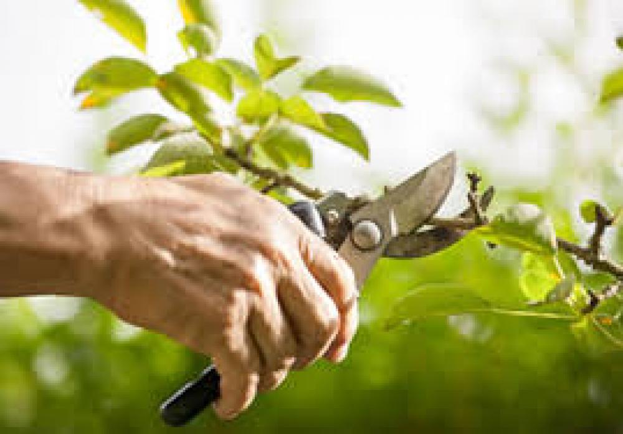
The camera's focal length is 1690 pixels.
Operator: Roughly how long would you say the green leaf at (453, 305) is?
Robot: 9.0 cm
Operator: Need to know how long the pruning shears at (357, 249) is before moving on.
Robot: 19.8 cm
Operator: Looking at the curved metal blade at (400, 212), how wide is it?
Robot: 2.3 cm
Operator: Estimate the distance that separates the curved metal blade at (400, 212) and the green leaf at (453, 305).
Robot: 6.1 cm
